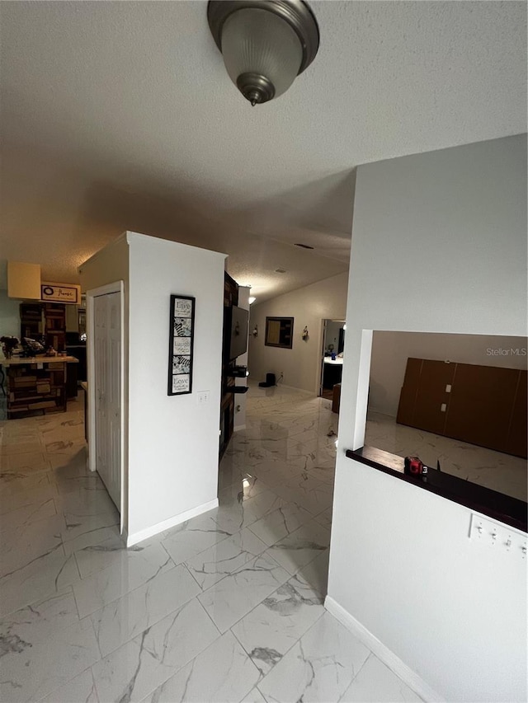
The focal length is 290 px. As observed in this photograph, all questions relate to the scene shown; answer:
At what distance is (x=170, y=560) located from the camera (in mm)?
2061

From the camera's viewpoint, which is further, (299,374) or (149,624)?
(299,374)

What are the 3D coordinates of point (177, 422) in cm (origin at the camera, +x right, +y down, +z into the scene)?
(-70, 58, 235)

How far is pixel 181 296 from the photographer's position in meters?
2.19

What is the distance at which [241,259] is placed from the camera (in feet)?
14.9

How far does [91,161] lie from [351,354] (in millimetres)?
1963

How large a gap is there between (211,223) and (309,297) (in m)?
4.60

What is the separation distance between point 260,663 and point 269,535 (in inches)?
35.9

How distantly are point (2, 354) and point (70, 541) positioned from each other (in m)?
4.75

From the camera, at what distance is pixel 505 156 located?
1148 millimetres

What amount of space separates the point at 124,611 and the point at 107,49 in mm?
2656

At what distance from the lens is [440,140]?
1.24m

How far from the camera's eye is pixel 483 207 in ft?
3.94

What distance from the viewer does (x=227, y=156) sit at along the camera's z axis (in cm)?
161

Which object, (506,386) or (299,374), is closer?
(506,386)

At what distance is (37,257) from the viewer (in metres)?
4.05

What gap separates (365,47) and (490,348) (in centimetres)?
479

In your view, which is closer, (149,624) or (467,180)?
(467,180)

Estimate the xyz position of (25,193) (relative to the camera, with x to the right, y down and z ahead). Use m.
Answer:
(-1.93, -1.28, 2.33)

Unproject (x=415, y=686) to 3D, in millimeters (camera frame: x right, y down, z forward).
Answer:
(735, 1631, 1400)

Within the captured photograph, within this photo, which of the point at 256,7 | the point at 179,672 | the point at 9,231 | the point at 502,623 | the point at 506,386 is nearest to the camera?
the point at 256,7

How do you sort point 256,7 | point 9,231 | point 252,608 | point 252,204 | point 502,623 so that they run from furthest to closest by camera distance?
point 9,231 → point 252,204 → point 252,608 → point 502,623 → point 256,7

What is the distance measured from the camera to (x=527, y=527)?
1.10 meters
